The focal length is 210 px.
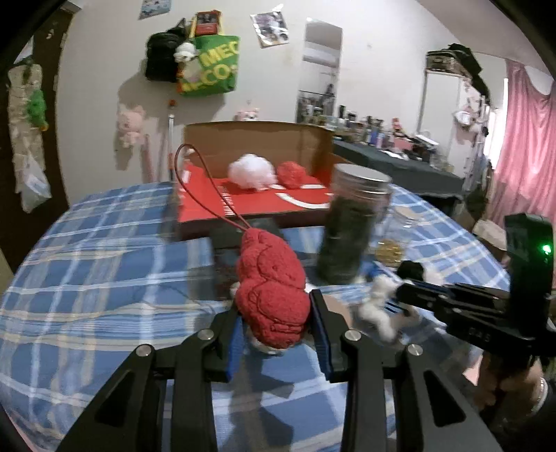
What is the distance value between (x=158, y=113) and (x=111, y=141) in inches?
14.80

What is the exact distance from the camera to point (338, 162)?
0.475 metres

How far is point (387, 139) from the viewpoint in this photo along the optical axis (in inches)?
51.05

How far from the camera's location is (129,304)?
6.78 inches

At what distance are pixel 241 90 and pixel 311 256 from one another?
127.9 centimetres

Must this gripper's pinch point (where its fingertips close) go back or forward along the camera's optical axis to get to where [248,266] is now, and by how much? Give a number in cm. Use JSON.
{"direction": "back", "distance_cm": 2.1}

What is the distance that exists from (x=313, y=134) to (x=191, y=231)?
40.6 centimetres

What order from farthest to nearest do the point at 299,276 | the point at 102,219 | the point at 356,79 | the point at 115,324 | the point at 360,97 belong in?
the point at 360,97 > the point at 356,79 > the point at 102,219 > the point at 115,324 > the point at 299,276

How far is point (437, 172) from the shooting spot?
1.055 meters

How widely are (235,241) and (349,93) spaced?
5.409 ft

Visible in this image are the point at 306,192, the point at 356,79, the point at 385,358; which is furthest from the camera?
the point at 356,79

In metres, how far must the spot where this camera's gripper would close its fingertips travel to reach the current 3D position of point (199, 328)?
0.091

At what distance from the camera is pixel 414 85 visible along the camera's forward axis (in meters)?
1.286

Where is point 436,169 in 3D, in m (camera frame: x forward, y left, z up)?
(1.150, -1.129, 0.513)

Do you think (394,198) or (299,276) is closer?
(299,276)

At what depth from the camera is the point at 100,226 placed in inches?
11.11

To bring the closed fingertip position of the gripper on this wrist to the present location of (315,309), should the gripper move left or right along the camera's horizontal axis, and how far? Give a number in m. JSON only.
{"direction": "right", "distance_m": 0.018}

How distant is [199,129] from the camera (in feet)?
1.314

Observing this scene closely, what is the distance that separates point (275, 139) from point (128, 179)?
3.975 ft

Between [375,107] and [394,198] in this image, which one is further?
[375,107]

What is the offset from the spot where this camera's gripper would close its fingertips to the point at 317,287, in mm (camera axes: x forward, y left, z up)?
(92, -42, -15)

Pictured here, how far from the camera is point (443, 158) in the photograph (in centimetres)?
115.6

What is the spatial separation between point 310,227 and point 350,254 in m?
0.107

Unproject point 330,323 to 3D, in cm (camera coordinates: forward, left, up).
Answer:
(8.5, -2.3, -3.5)

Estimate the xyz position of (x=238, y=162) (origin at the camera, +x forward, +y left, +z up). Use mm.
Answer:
(395, 79, 156)

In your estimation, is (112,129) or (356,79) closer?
(112,129)

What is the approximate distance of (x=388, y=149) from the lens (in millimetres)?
1298
